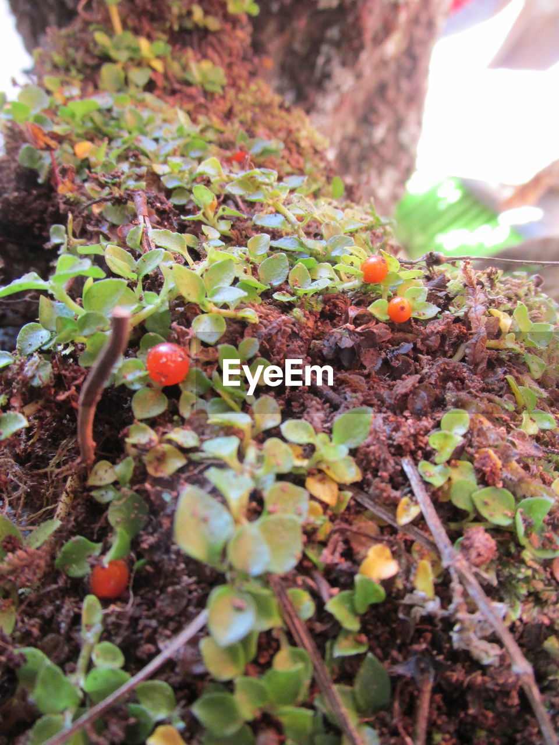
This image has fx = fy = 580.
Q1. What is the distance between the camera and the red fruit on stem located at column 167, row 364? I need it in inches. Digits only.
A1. 2.6

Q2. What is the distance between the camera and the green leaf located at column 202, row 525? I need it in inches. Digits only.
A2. 2.1

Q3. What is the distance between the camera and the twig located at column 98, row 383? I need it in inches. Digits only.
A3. 2.4

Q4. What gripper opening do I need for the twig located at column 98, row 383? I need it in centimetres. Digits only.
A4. 0.2

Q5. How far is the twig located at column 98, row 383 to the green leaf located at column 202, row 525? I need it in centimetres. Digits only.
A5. 2.0

